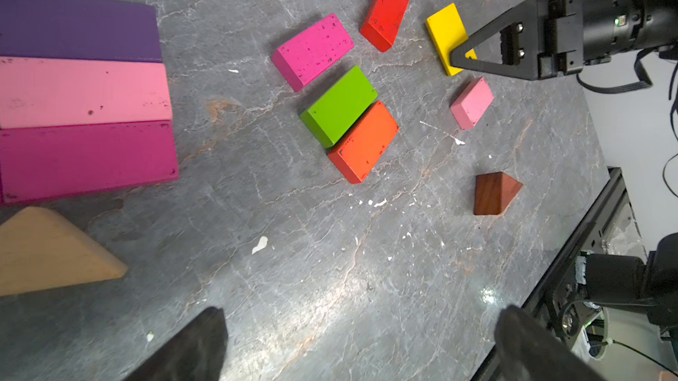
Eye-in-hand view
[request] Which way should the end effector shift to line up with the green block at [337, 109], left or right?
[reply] left
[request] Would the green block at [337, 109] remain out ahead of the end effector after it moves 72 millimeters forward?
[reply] yes
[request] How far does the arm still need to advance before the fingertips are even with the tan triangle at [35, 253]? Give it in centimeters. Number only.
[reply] 1.8
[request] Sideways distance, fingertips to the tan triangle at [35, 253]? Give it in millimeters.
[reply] 119 left
